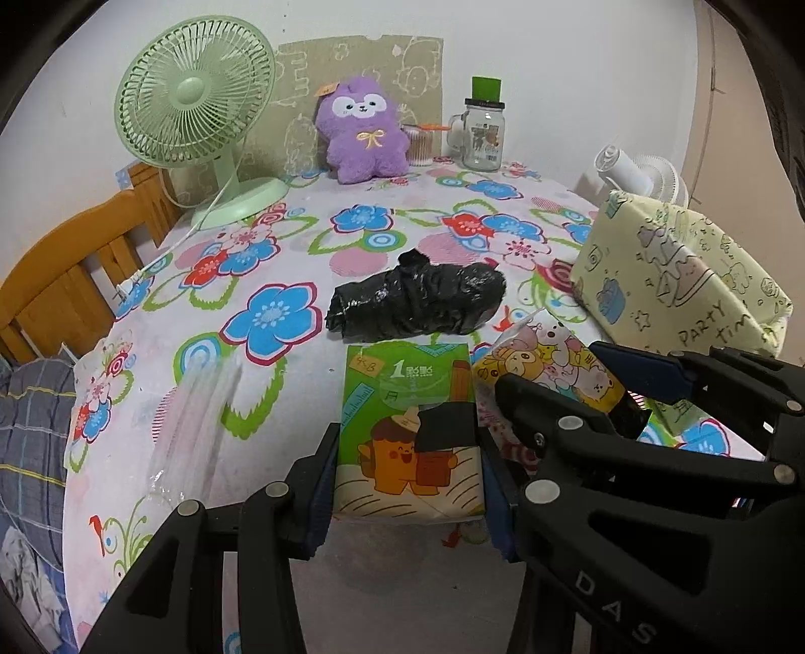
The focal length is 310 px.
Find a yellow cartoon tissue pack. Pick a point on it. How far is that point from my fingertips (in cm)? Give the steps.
Where the fingertips would meet: pixel (405, 432), depth ≈ 13.1 cm
Yellow cartoon tissue pack: pixel (409, 455), depth ≈ 10.0 cm
Ahead = object depth - fingertip depth = 10.0 - 13.1 = -3.1 cm
Right of the fingertips ≈ 0.1 cm
Down from the fingertips ≈ 0.0 cm
Straight-line distance = sqrt(ahead^2 + right^2 + down^2) = sqrt((-3.1)^2 + 0.1^2 + 0.0^2) = 3.1 cm
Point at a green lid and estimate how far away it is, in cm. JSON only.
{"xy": [490, 91], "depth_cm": 37.8}
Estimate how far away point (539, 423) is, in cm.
8.9
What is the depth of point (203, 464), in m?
0.15
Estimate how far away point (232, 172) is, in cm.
37.2
